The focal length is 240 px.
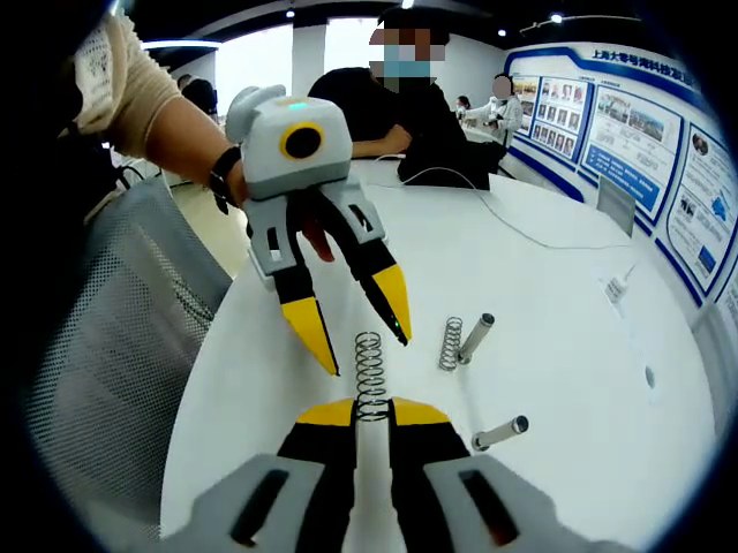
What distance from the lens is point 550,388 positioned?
0.18m

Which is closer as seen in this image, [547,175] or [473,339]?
[473,339]

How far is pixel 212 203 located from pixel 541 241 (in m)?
2.84

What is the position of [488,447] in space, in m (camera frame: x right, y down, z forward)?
(0.089, 0.126, 0.142)

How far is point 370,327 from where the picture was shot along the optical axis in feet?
0.73

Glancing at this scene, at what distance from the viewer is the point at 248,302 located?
23.5 centimetres

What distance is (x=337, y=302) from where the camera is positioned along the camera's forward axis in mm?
243

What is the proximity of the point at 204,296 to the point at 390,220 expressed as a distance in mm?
283

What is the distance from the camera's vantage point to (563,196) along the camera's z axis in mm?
644

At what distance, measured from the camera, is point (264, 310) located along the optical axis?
0.752 ft

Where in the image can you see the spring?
[369, 370]

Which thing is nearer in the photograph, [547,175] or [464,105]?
[547,175]

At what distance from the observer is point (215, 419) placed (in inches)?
5.63

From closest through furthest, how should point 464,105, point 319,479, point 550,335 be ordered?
point 319,479 → point 550,335 → point 464,105

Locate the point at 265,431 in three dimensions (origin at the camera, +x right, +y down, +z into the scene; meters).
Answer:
(-0.081, 0.110, 0.146)

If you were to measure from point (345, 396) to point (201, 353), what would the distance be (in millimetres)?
146

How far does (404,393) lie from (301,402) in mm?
81

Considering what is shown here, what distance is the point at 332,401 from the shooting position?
17.1 centimetres
